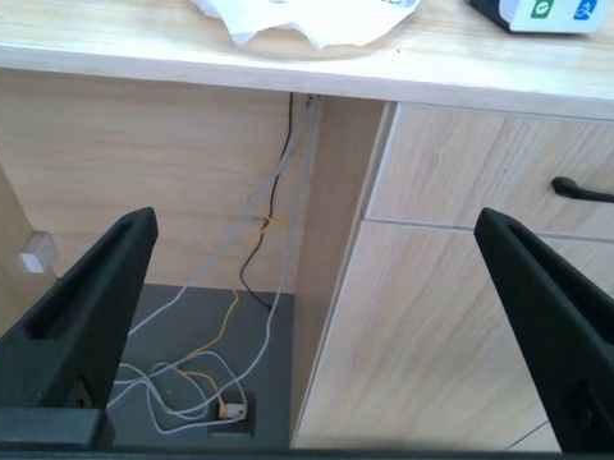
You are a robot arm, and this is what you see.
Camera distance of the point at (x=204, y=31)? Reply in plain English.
Roughly 0.365 metres.
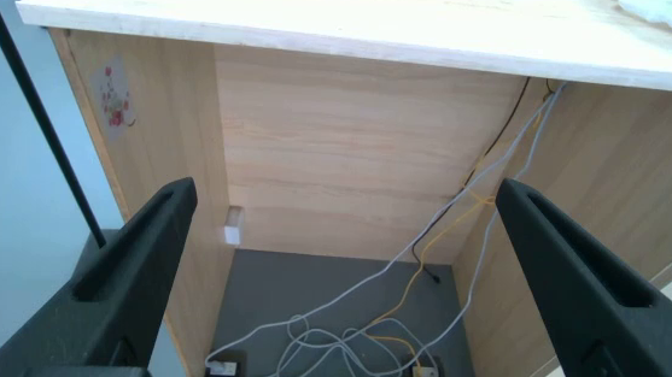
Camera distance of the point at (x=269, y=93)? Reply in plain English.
Roughly 0.940 metres.
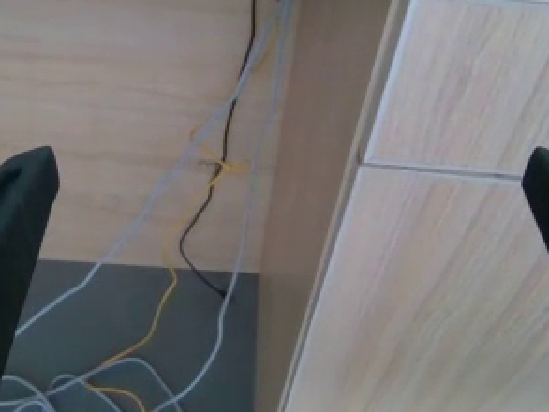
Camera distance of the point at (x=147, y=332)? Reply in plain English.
Roughly 1.234 metres.
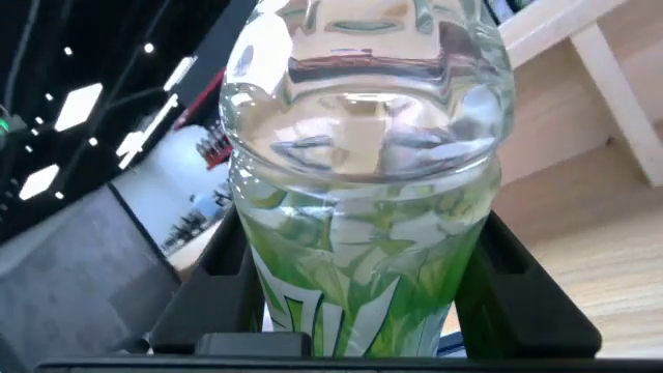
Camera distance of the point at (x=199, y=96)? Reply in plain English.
Roughly 2.296 metres.
